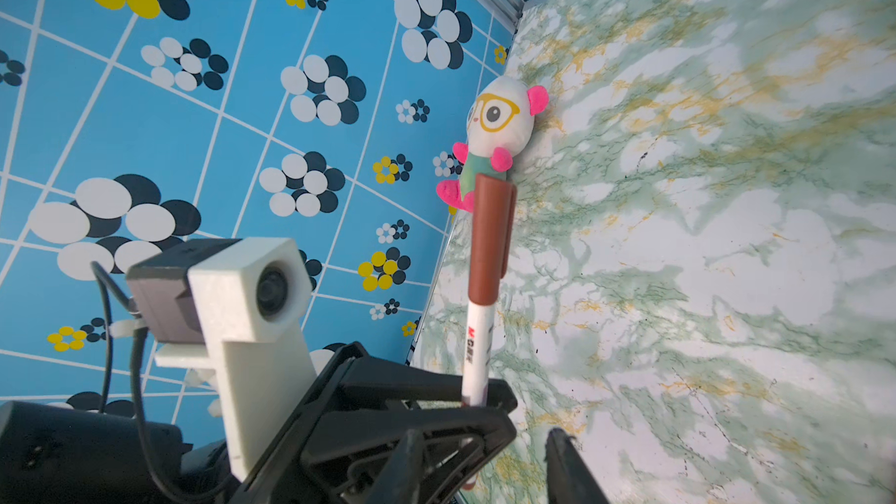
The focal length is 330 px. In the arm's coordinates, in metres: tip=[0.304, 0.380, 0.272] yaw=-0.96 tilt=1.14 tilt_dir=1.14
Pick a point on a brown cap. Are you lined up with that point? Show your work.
Brown cap: pixel (495, 193)
Going straight down, the gripper lands at: (728, 430)
Offset right in the picture ≈ 0.022 m, after correcting for the viewing angle (in raw pixels, the point is left of the landing spot)
Offset up in the picture ≈ 0.064 m
Picture right, in the arm's axes = (cos(yaw), sin(yaw)) = (cos(-0.96), sin(-0.96)) = (0.574, -0.819)
Picture up, in the arm's axes = (-sin(yaw), cos(yaw)) = (0.819, 0.574)
Move = offset right * picture right + offset up * picture up = 0.022 * (0.574, -0.819) + 0.064 * (0.819, 0.574) = (0.065, 0.019) m
Goal = tip + move = (0.304, 0.380) + (0.065, 0.019) = (0.369, 0.399) m
Length of the move = sqrt(0.065^2 + 0.019^2) = 0.068 m
Lined up (within 0.02 m)? 0.068 >= 0.02, so no
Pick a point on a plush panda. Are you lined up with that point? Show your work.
Plush panda: pixel (505, 107)
Going straight down, the gripper lands at: (728, 430)
Offset right in the picture ≈ -0.138 m
Offset up in the picture ≈ 0.373 m
Picture right, in the arm's axes = (cos(yaw), sin(yaw)) = (cos(-0.96), sin(-0.96)) = (0.574, -0.819)
Picture up, in the arm's axes = (-sin(yaw), cos(yaw)) = (0.819, 0.574)
Move = offset right * picture right + offset up * picture up = -0.138 * (0.574, -0.819) + 0.373 * (0.819, 0.574) = (0.226, 0.327) m
Goal = tip + move = (0.304, 0.380) + (0.226, 0.327) = (0.530, 0.707) m
Length of the move = sqrt(0.226^2 + 0.327^2) = 0.397 m
Lined up (within 0.02 m)? 0.397 >= 0.02, so no
